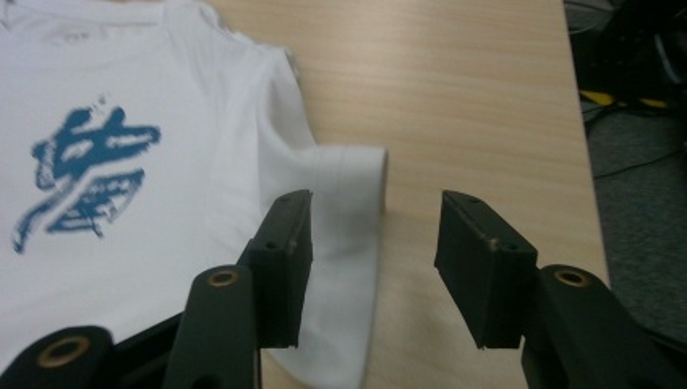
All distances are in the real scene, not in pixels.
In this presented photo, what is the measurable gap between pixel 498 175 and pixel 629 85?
1.343 metres

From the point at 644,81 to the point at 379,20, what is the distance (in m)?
1.345

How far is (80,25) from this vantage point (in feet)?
0.770

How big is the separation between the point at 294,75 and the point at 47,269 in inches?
5.71

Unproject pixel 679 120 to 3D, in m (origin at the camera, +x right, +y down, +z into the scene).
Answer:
(1.031, -0.225, 1.072)

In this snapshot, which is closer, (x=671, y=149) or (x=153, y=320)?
(x=153, y=320)

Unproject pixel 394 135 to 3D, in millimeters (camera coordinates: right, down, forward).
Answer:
(26, -29, 176)

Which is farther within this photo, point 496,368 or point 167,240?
point 167,240

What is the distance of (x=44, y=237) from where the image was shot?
15.4cm

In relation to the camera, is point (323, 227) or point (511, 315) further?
point (323, 227)

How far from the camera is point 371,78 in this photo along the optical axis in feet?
0.644

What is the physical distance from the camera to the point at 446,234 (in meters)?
0.095

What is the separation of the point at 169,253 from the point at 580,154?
0.631 ft

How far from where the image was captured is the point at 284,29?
222 mm

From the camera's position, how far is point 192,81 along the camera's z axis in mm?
199

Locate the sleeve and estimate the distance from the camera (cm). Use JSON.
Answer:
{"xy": [349, 187], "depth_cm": 14.0}

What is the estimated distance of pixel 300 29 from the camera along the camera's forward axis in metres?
0.222

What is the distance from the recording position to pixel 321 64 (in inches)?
8.05
